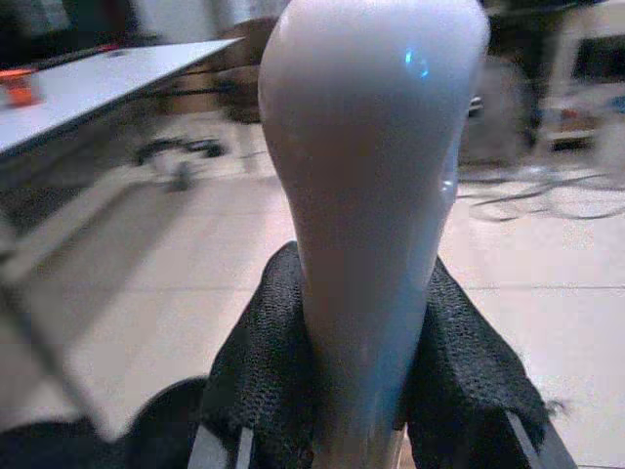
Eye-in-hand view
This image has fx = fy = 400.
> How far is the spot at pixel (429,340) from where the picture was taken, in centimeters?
6.5 centimeters
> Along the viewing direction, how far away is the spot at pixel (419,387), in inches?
2.6 inches
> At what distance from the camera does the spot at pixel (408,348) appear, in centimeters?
6.2 centimeters
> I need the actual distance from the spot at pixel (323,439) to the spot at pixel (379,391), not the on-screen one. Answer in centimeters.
1.8 centimeters
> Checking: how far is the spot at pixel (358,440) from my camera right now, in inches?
2.8 inches
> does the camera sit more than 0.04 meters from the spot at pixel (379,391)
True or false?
True
